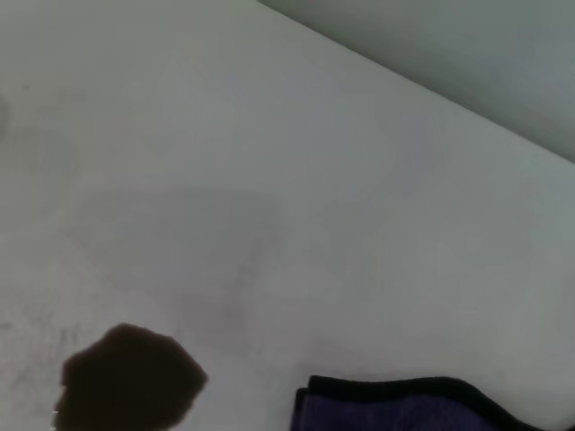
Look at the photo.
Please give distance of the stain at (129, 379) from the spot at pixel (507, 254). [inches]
10.4 in

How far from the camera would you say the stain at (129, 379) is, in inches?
12.1 in

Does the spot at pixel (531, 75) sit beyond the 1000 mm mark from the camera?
nope

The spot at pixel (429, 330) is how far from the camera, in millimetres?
349 mm

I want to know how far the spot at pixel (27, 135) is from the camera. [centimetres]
37.3 cm

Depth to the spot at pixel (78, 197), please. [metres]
0.353 m

